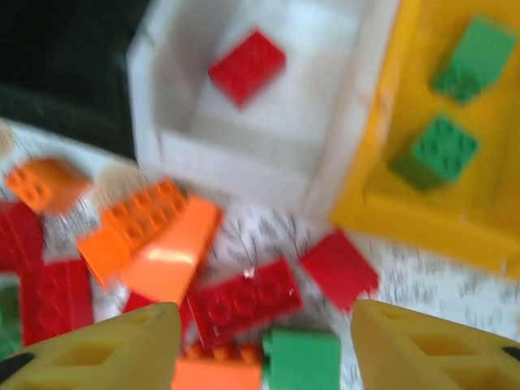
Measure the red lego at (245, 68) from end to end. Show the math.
Physical size ≈ 4.8 cm
Edges: (222, 90), (271, 44)
Size in the image = √((271 - 222)² + (90 - 44)²) = 67 px
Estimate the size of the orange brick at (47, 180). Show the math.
Physical size ≈ 3.9 cm
Edges: (26, 205), (64, 162)
Size in the image = √((64 - 26)² + (205 - 162)²) = 57 px
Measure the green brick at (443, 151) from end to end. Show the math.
Physical size ≈ 4.4 cm
Edges: (411, 184), (464, 131)
Size in the image = √((464 - 411)² + (184 - 131)²) = 75 px
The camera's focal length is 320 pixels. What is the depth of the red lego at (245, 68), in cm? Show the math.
Depth = focal length · physical size / size in the image = 320 · 4.8 / 67 = 22.9 cm
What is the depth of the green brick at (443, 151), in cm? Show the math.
Depth = focal length · physical size / size in the image = 320 · 4.4 / 75 = 18.8 cm
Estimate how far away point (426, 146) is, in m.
0.183
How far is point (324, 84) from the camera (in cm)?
23.7
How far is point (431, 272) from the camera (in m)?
0.210
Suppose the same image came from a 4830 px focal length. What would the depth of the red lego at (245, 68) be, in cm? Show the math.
Depth = focal length · physical size / size in the image = 4830 · 4.8 / 67 = 346.0 cm
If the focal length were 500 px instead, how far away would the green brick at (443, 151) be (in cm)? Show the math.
Depth = focal length · physical size / size in the image = 500 · 4.4 / 75 = 29.3 cm
